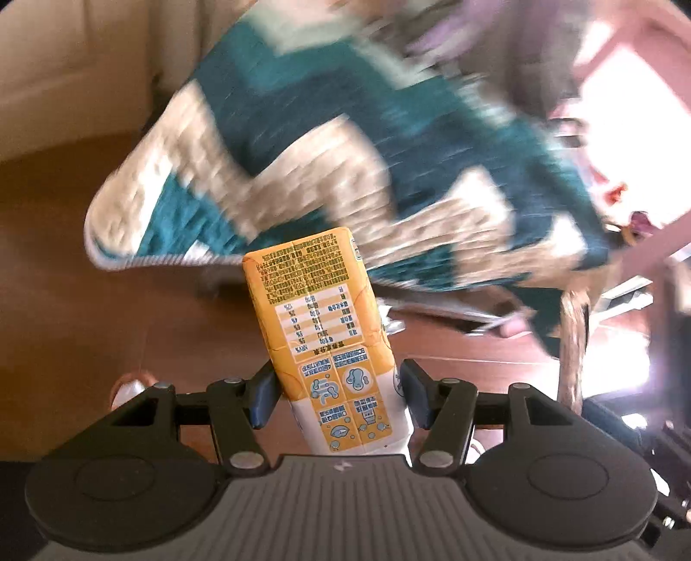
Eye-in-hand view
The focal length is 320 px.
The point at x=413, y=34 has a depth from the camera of 0.330 metres.
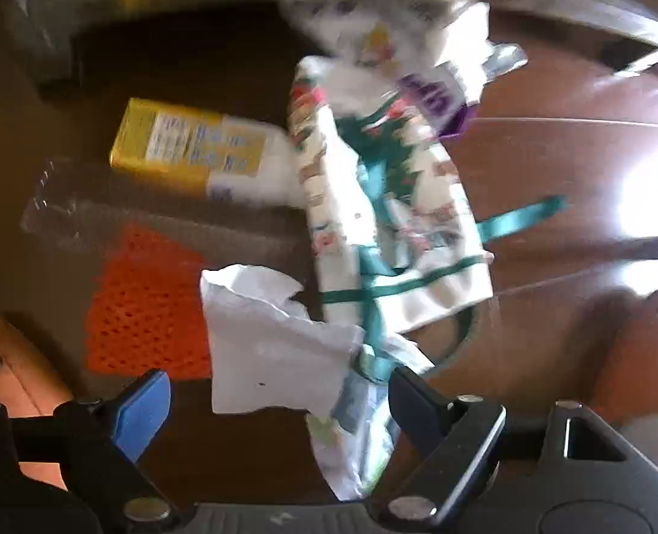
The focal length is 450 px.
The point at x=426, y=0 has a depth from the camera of 0.262 metres.
